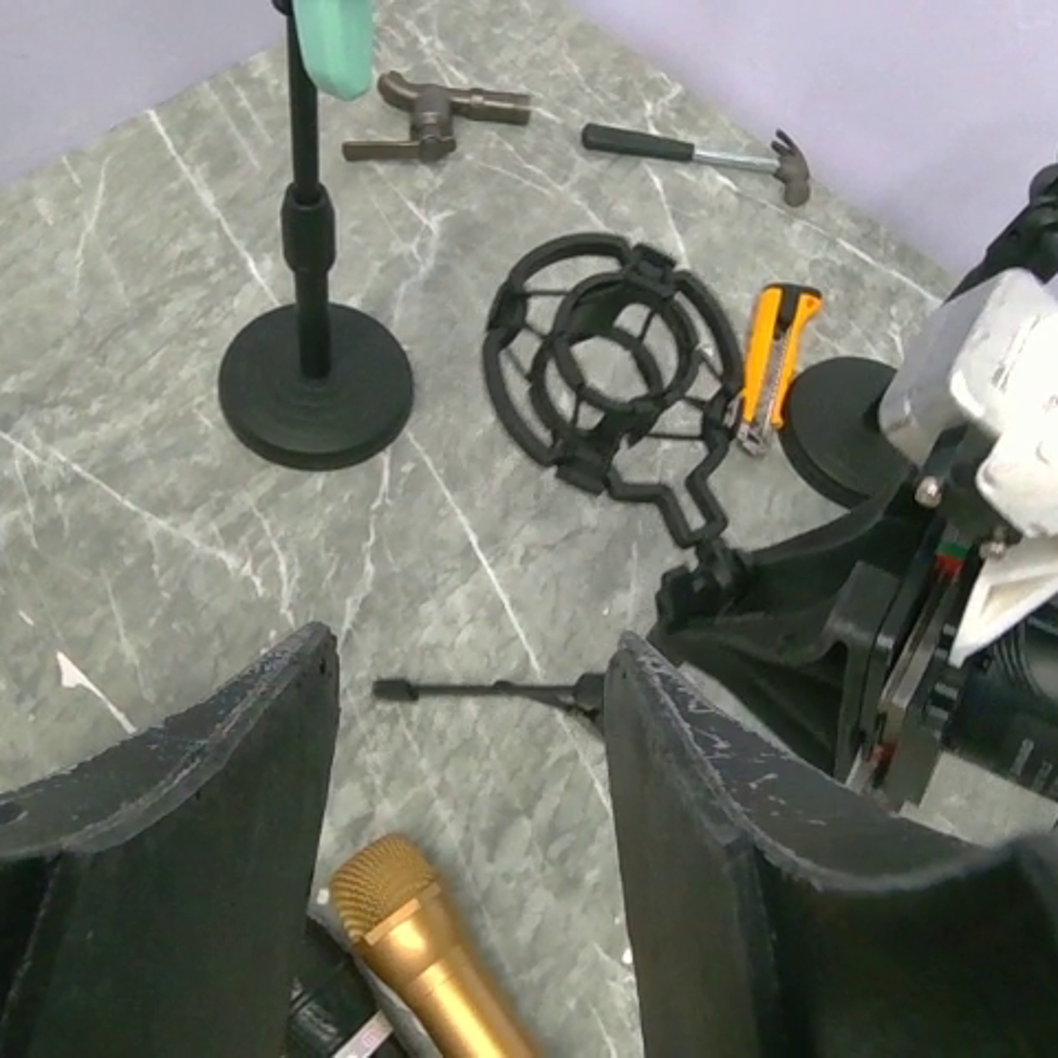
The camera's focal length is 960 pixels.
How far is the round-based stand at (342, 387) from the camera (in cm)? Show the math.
Real span ≈ 10.7 cm
Endpoints: (219, 387), (413, 387)
Span in pixels = 413 − 219 = 194 px
Distance = focal length × real span / span in pixels = 960 × 10.7 / 194 = 52.9 cm
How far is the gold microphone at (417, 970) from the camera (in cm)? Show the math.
Real span ≈ 3.6 cm
Endpoints: (390, 986), (468, 941)
Span in pixels = √((468 − 390)² + (986 − 941)²) = 90 px
Distance = focal length × real span / span in pixels = 960 × 3.6 / 90 = 38.4 cm
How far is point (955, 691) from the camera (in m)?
0.23
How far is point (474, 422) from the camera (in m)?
0.56
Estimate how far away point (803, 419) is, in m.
0.58
